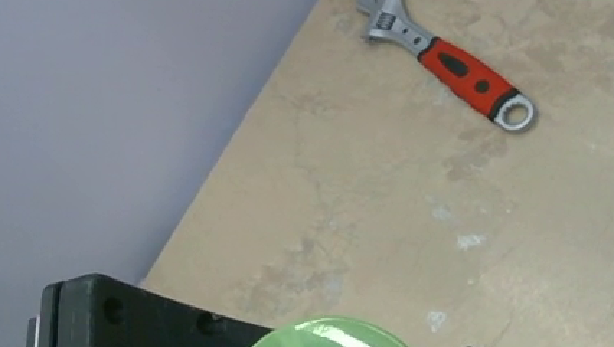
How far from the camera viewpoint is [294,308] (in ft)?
1.942

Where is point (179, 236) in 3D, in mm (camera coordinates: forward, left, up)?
(725, 148, -74)

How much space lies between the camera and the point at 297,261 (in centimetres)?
61.1

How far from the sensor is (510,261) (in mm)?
488

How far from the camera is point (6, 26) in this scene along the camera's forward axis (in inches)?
22.06

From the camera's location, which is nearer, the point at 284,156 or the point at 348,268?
the point at 348,268

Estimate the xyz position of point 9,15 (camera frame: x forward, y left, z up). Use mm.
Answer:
(557, 264, 140)

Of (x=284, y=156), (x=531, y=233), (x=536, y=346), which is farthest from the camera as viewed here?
(x=284, y=156)

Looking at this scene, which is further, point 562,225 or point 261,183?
point 261,183

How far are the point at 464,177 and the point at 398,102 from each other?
11.2cm

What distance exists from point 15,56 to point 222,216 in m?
0.262

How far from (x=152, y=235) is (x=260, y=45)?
0.850 ft

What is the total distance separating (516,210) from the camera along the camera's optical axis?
50.0 cm

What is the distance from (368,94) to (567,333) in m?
0.301

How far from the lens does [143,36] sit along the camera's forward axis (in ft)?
2.113

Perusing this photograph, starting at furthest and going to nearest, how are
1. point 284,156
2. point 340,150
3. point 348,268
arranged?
point 284,156, point 340,150, point 348,268

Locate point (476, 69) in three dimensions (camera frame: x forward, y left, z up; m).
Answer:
(0.554, -0.149, 0.091)

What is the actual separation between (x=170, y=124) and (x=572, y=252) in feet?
1.446

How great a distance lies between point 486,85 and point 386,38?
13.1cm

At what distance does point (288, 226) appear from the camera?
0.633 metres

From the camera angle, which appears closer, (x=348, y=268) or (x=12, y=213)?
(x=348, y=268)

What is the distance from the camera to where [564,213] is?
18.80 inches

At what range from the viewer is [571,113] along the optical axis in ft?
1.651
